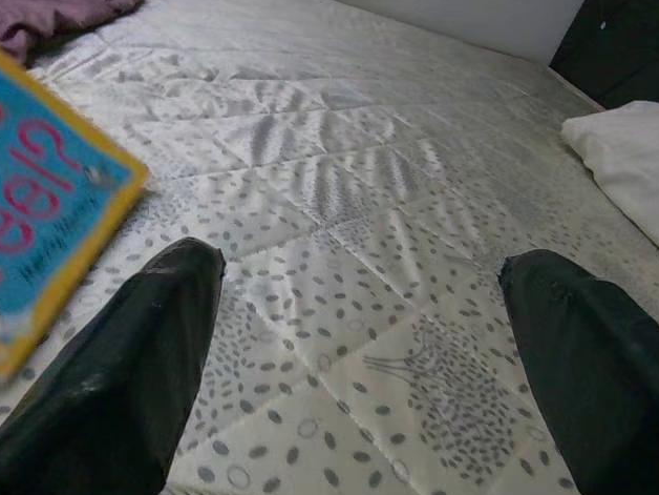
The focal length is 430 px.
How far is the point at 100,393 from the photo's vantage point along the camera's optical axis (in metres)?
0.055

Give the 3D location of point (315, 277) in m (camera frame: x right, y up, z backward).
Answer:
(-0.010, -0.022, -0.305)

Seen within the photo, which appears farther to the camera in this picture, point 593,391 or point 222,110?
point 222,110

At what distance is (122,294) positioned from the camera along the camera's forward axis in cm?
6.9

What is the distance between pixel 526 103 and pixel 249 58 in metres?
0.621

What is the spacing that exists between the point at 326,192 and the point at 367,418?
0.726 feet

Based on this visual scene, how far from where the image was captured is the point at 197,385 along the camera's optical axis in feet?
0.289

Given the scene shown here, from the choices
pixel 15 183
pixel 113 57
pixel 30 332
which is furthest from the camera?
pixel 113 57

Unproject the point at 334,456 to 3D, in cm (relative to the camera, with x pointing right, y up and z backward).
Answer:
(0.2, -10.3, -21.2)

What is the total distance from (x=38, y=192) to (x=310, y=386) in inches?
7.78

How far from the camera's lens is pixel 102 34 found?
21.59 inches

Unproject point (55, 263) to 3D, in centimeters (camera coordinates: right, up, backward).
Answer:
(-15.6, -0.9, -24.3)

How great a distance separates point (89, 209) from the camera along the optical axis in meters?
0.272

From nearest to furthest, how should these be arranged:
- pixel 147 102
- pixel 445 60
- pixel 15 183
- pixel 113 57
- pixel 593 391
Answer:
pixel 593 391
pixel 15 183
pixel 147 102
pixel 113 57
pixel 445 60

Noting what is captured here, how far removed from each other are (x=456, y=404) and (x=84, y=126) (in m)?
0.307

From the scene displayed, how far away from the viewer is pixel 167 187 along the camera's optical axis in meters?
0.339

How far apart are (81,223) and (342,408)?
193mm

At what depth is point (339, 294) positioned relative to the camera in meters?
0.298

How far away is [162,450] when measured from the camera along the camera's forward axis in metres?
0.071

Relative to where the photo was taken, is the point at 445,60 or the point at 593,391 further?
the point at 445,60

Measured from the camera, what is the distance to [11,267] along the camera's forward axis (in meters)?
0.228

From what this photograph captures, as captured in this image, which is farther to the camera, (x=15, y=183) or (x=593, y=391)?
(x=15, y=183)

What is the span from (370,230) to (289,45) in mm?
516
